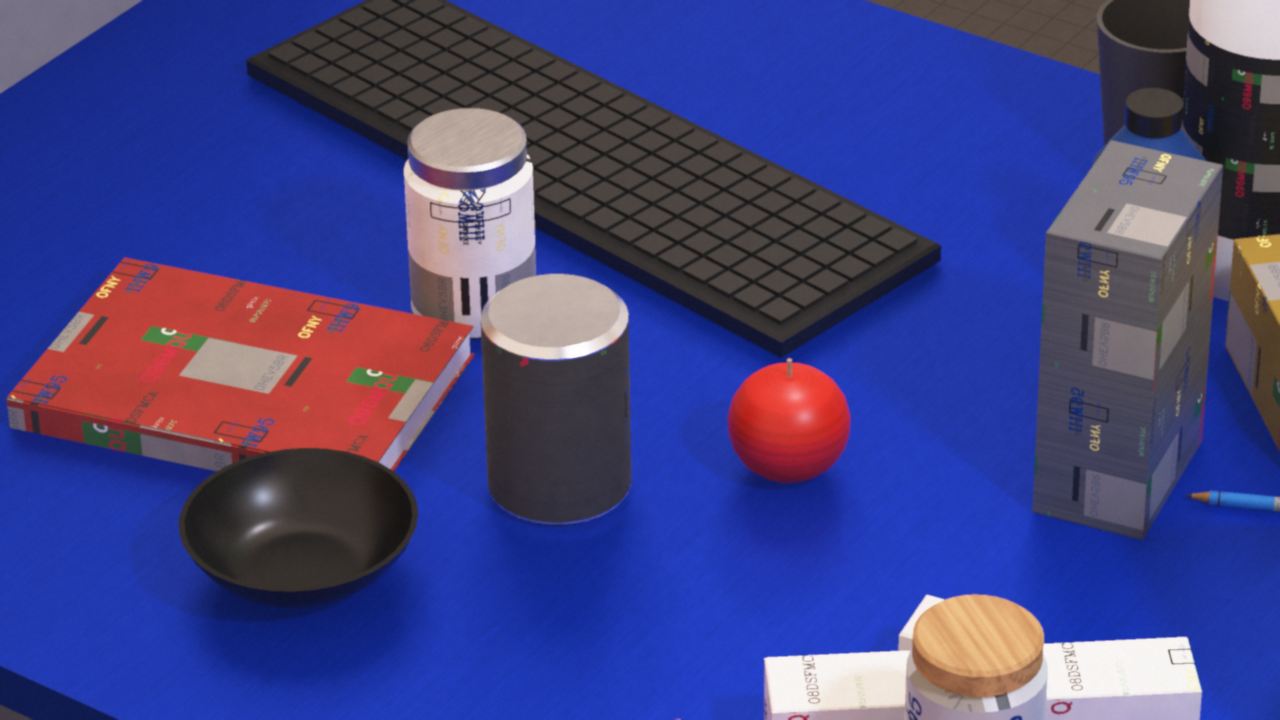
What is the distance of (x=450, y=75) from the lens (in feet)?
8.14

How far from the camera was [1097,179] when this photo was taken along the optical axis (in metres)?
2.09

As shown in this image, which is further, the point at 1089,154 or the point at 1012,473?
the point at 1089,154

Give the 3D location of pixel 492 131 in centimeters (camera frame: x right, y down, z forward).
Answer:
(-7.9, -12.2, 224.5)

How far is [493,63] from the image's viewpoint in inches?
98.01

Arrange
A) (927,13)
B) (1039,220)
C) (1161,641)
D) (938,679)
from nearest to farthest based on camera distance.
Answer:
(938,679), (1161,641), (1039,220), (927,13)

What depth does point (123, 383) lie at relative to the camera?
2.22 m

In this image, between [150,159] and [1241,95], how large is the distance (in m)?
0.64

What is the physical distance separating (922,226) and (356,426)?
0.37 metres

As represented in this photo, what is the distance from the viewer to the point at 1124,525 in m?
2.12

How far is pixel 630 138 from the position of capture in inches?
95.22

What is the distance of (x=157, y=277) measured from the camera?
2.30m

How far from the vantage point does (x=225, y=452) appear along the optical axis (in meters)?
2.18

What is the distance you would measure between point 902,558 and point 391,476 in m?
0.26

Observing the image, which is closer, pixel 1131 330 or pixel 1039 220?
pixel 1131 330

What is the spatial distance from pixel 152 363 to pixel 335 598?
0.759ft

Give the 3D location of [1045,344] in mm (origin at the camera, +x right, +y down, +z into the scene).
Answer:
(201, -8, 2085)

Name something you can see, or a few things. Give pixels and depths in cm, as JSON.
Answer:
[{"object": "keyboard", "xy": [611, 169], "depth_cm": 239.1}]
